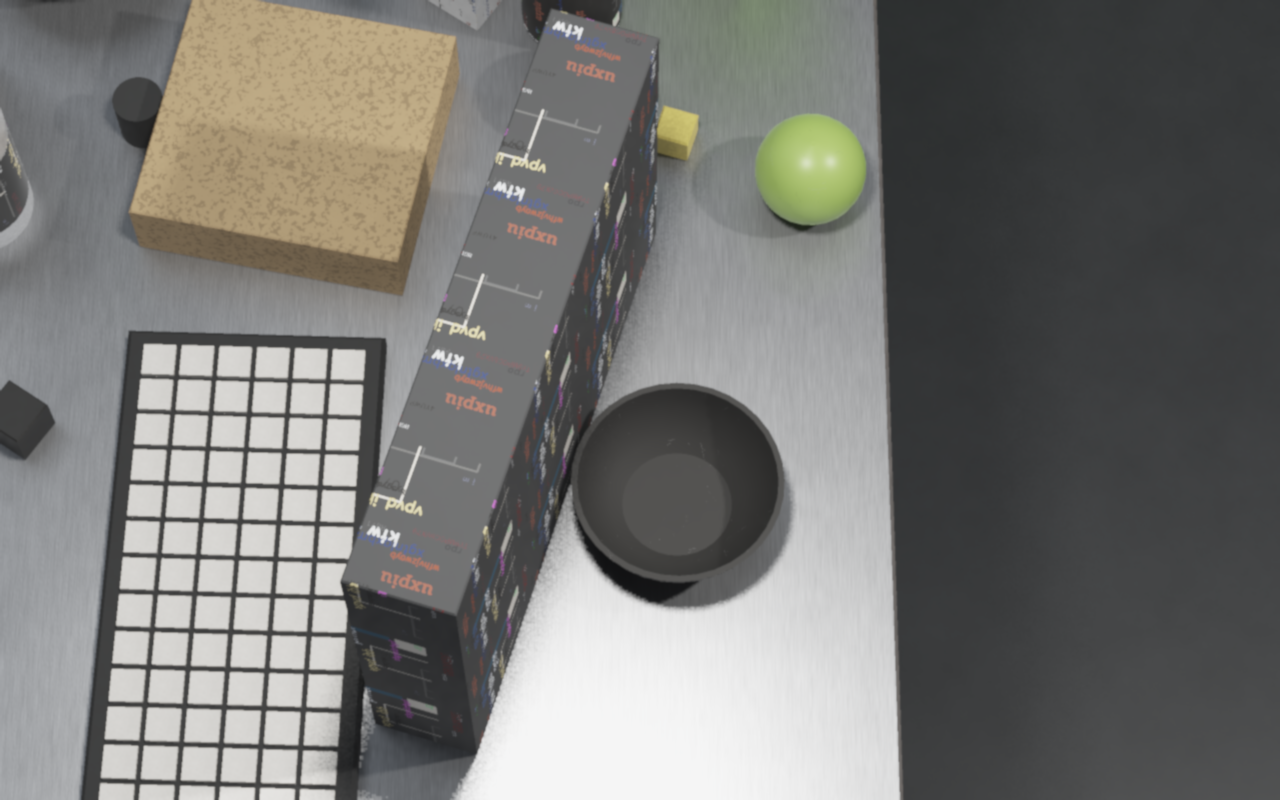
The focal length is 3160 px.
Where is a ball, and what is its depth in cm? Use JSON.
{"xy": [810, 169], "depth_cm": 158.6}
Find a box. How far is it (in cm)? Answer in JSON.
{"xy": [297, 142], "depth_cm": 160.6}
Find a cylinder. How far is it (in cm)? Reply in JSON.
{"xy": [137, 109], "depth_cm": 162.5}
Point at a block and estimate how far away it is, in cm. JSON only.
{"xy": [22, 420], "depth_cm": 156.3}
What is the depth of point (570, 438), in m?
1.531
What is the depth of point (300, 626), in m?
1.530
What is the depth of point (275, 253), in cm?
160.1
